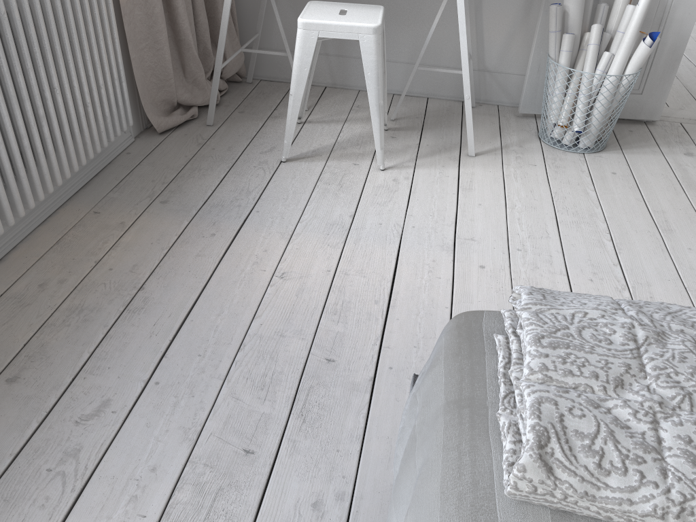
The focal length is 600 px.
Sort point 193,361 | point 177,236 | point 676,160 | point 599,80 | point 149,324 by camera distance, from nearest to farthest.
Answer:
point 193,361
point 149,324
point 177,236
point 599,80
point 676,160

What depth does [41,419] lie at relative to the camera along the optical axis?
131 centimetres

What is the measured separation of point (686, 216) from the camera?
2173 mm

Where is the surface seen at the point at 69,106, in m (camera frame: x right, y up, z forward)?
(-0.85, 0.47, 1.85)

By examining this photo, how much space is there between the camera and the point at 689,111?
3.04m

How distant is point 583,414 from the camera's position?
619 millimetres

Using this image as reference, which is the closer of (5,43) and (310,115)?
(5,43)

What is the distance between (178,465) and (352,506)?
36cm

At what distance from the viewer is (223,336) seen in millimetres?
1554

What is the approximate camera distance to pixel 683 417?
0.63m

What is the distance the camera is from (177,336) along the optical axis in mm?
1543

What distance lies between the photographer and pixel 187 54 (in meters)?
2.49

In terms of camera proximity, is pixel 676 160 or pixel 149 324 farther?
pixel 676 160

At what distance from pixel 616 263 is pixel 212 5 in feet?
6.57

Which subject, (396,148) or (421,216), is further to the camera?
(396,148)

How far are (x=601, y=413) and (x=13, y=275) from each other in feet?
5.37

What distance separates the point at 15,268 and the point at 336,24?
1.30m

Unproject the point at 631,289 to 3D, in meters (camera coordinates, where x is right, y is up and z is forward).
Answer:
(0.84, -0.09, 1.79)

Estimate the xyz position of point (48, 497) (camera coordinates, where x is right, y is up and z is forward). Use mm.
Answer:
(-578, -460, 1164)

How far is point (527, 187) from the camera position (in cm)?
229

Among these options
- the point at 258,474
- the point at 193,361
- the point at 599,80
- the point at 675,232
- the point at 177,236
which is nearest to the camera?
the point at 258,474

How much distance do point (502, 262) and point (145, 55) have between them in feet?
5.20

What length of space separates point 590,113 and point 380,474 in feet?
6.31
